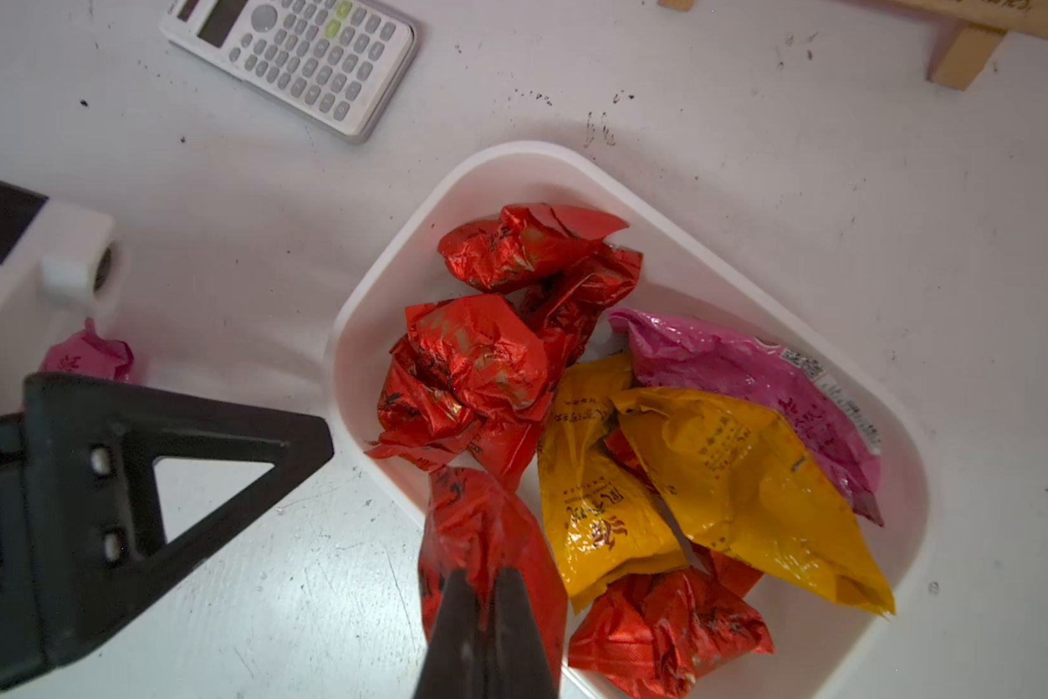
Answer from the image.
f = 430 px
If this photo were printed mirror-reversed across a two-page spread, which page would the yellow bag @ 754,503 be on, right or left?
left
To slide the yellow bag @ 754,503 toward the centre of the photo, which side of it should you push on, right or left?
right
